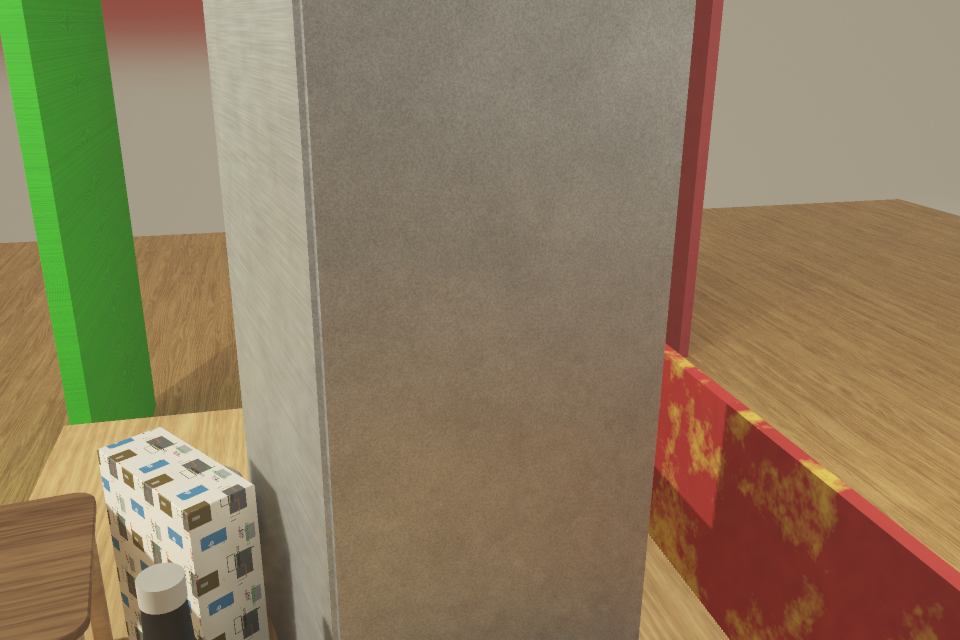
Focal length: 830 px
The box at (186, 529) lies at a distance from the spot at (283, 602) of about 5.4 inches.
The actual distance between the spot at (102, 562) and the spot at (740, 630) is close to 30.9 inches.
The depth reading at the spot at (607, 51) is 19.5 inches.
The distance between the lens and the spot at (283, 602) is 29.0 inches.
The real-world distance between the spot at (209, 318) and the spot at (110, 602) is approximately 110.9 inches.
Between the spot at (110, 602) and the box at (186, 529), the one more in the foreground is the box at (186, 529).
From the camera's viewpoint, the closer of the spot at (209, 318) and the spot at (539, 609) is the spot at (539, 609).
